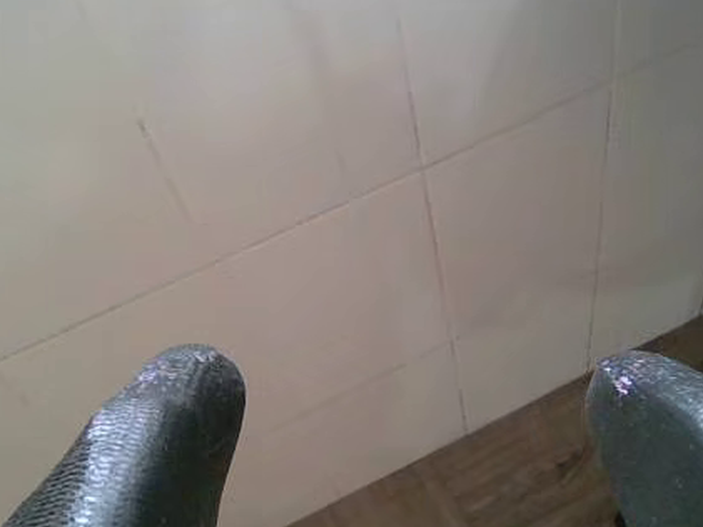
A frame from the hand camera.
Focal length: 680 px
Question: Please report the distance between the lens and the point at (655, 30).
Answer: 21.5 inches

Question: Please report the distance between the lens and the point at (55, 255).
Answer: 18.6 inches

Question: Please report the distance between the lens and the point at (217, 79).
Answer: 17.3 inches

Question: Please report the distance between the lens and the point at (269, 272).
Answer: 21.9 inches

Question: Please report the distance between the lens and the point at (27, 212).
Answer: 17.5 inches

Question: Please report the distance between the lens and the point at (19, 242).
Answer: 17.9 inches

